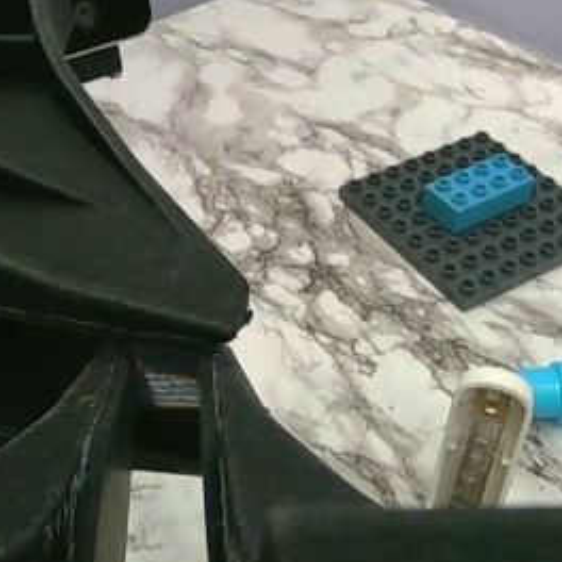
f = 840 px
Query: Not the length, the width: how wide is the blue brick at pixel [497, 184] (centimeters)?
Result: around 3.6 cm
